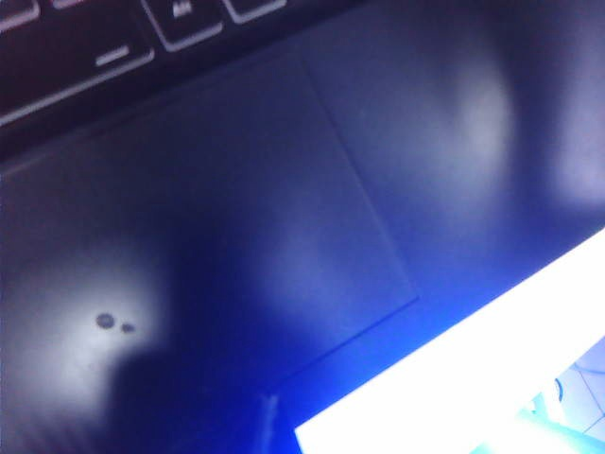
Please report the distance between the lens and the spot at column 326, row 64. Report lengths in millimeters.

Roughly 103 millimeters.

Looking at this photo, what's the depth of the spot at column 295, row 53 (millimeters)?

Somewhere near 101 millimeters.

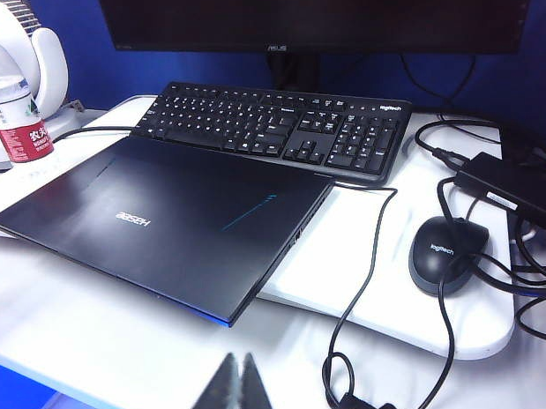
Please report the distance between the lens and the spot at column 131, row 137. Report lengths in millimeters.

Roughly 648 millimeters.

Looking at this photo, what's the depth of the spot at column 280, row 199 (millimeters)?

Somewhere near 466 millimeters.

